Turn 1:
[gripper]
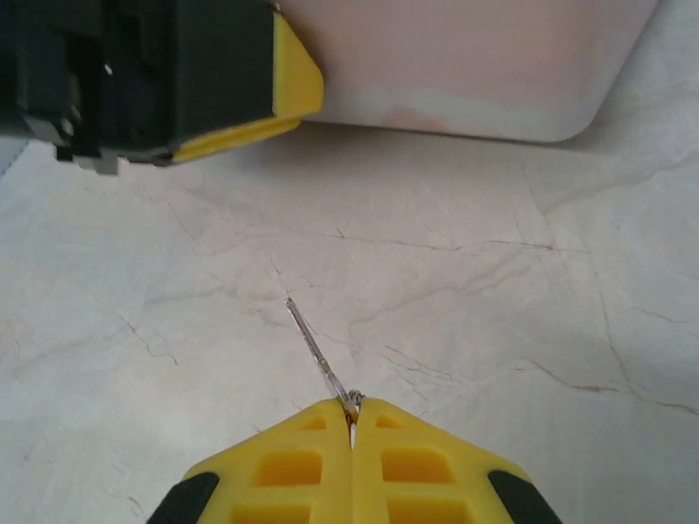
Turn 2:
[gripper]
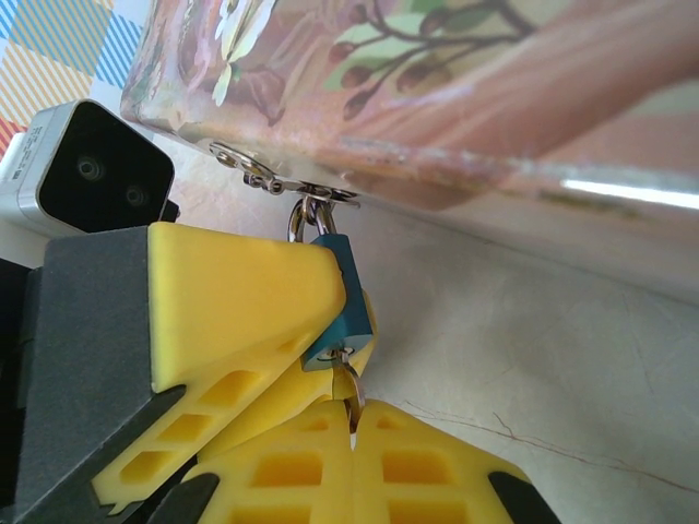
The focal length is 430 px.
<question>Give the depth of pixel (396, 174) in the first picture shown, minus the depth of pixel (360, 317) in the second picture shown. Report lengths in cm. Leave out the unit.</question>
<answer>13.0</answer>
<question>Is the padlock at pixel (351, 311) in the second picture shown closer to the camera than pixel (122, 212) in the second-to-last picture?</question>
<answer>Yes</answer>
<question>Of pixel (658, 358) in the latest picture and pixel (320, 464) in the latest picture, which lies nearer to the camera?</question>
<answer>pixel (320, 464) in the latest picture</answer>
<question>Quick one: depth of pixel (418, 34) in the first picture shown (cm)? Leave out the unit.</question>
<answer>14.7</answer>
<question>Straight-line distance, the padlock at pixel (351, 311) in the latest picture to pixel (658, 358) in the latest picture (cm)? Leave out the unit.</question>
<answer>6.6</answer>
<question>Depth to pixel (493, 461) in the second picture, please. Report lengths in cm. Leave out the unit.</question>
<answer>6.7</answer>
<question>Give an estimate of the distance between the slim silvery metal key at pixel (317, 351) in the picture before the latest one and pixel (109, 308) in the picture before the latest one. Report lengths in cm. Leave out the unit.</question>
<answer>17.6</answer>
